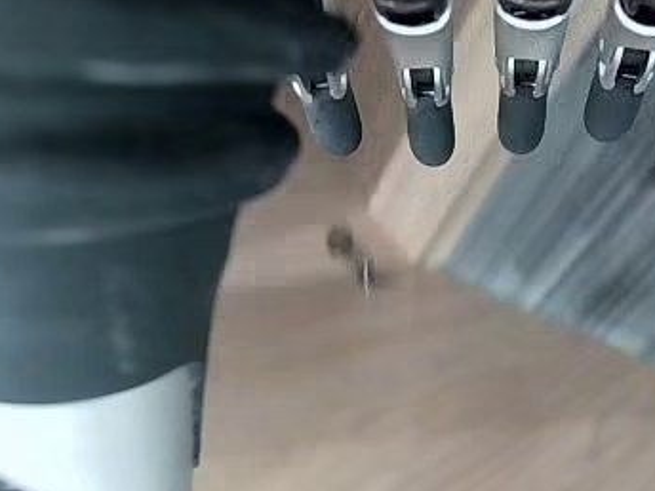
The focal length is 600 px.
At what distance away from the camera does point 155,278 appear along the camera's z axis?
0.05 metres

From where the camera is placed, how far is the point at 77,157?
0.04 metres

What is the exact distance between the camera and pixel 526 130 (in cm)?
19.1

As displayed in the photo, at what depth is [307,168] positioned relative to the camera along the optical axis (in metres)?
0.77

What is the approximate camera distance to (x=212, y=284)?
0.06 meters

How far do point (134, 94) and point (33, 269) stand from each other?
0.59 inches

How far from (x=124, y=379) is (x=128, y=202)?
0.02 meters

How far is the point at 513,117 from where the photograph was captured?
18.8cm

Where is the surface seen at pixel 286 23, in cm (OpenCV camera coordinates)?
(-0.3, -2.0, 5.6)

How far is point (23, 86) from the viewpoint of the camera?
0.140 ft

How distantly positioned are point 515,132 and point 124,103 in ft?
0.55

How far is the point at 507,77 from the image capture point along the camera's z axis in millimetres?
176

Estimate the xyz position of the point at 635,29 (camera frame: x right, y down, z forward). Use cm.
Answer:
(7.4, -5.2, 14.0)

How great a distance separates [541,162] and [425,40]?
0.58 meters

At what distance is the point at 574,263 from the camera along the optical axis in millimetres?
654

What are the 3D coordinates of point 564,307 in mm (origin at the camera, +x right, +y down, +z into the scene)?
(274, 71, 662)
